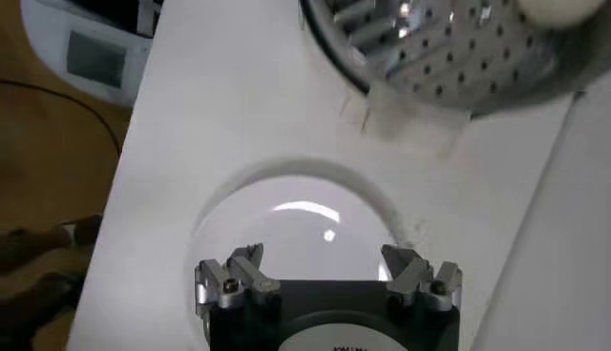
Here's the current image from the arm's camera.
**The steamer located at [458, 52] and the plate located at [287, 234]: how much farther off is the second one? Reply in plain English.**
About 0.156 metres.

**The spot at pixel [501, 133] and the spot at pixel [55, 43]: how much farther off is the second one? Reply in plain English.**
About 0.459 metres.

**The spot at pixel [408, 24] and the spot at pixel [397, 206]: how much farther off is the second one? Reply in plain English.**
About 0.168 metres.

